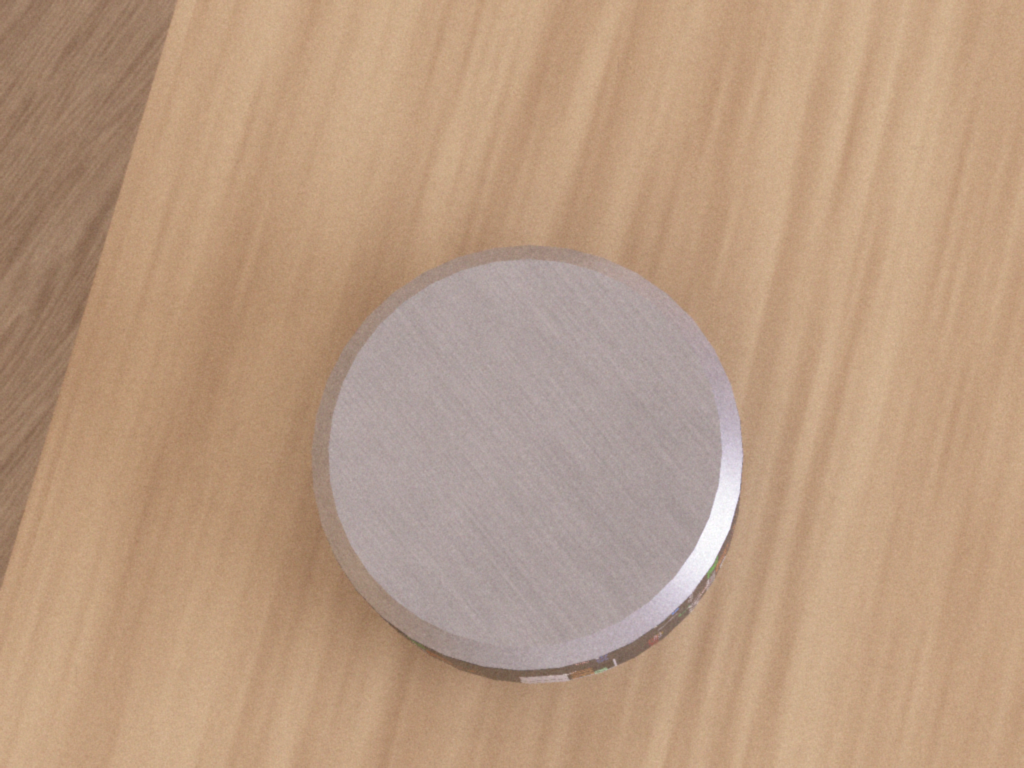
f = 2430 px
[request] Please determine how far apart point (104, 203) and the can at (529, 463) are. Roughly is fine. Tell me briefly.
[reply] Point (104, 203) and the can at (529, 463) sit about 1670 millimetres from each other.
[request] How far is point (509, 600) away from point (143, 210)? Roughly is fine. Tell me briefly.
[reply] The estimated distance from point (143, 210) to point (509, 600) is 127 millimetres.
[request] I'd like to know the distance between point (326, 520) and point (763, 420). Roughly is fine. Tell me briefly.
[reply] The Euclidean distance from point (326, 520) to point (763, 420) measures 96 millimetres.
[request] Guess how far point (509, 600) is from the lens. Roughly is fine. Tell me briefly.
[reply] Relative to the camera, point (509, 600) sits at a depth of 467 millimetres.
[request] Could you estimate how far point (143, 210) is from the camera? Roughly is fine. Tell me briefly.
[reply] The distance between the lens and point (143, 210) is 527 millimetres.
